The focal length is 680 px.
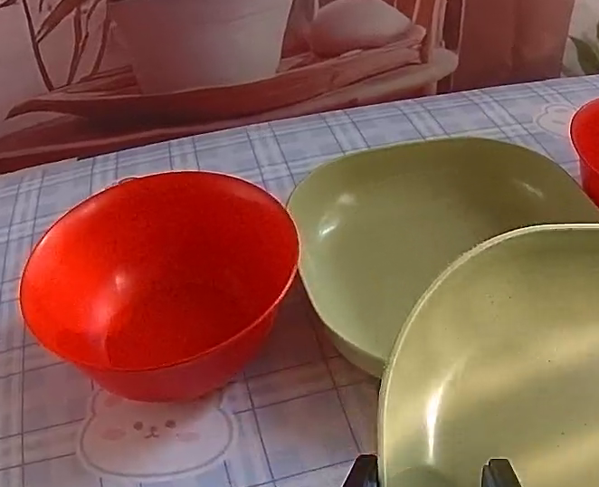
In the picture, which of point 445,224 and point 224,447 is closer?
point 224,447

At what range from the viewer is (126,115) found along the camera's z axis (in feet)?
1.735

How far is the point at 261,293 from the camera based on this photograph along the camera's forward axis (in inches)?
11.59

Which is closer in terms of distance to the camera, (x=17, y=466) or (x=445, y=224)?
(x=17, y=466)

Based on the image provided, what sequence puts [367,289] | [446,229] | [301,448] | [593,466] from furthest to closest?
[446,229] → [367,289] → [301,448] → [593,466]

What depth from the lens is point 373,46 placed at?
555 millimetres

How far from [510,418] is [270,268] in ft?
0.478

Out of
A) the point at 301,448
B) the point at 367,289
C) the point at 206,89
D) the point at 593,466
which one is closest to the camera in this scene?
the point at 593,466

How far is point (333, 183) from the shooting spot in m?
0.341

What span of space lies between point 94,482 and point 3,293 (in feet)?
0.443

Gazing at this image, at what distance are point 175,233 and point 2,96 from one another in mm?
275

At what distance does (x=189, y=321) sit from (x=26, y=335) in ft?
0.286

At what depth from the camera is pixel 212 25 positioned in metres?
0.499

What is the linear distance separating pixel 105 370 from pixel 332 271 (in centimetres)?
12.3

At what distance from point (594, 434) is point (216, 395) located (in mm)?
163

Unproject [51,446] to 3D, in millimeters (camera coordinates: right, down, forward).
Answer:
(-109, 82, 267)

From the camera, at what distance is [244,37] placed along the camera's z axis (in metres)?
0.511

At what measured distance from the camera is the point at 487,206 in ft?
1.130

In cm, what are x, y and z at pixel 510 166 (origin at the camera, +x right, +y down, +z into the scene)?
(11.0, -4.2, 34.4)

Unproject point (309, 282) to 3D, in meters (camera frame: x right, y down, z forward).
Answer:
(0.004, 0.017, 0.286)

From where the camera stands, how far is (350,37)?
0.542 m

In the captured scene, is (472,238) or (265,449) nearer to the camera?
(265,449)

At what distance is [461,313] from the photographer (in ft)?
0.572
